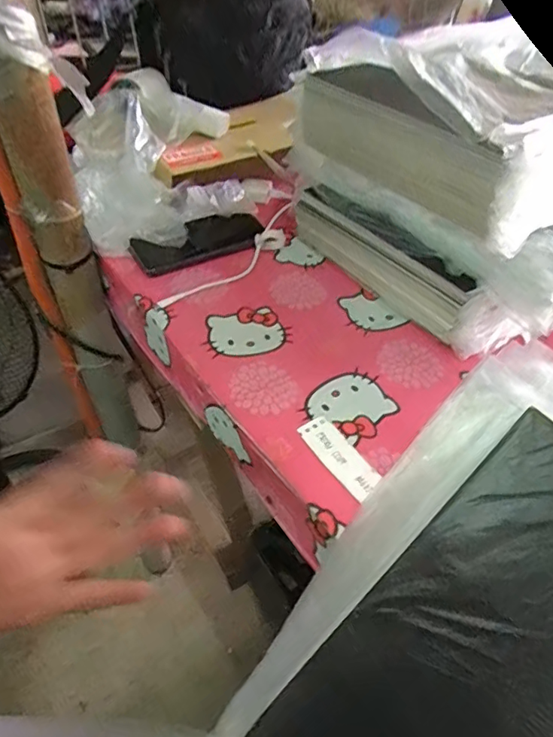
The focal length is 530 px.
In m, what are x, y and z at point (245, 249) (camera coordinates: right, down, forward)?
(-0.037, -0.145, 0.646)

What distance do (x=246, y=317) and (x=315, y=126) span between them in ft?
0.723

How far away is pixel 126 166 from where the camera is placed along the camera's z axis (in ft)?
2.094

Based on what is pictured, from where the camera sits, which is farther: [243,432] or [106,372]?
[106,372]

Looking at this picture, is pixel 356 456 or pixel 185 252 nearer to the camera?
pixel 356 456

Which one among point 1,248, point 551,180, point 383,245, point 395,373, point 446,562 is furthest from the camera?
point 1,248

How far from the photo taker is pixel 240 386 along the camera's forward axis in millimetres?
503

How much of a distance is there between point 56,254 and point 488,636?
0.575 metres

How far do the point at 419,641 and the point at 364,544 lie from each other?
64 millimetres

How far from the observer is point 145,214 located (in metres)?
0.643

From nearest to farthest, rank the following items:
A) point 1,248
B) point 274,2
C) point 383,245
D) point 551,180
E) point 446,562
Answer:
point 446,562
point 551,180
point 383,245
point 274,2
point 1,248

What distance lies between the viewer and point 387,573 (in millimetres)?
328

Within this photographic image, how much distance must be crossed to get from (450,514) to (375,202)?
14.30 inches

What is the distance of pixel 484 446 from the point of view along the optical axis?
289 mm

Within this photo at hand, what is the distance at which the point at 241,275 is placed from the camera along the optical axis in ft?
2.044

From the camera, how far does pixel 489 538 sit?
0.287 m

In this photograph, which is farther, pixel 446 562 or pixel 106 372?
pixel 106 372

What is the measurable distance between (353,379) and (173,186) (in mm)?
343

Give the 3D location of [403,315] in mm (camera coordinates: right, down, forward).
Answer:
(141, -58, 578)

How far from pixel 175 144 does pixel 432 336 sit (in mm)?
400

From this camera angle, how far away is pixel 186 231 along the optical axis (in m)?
0.660

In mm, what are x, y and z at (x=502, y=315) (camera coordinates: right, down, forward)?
(220, -51, 506)

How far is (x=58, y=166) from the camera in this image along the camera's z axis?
0.595m
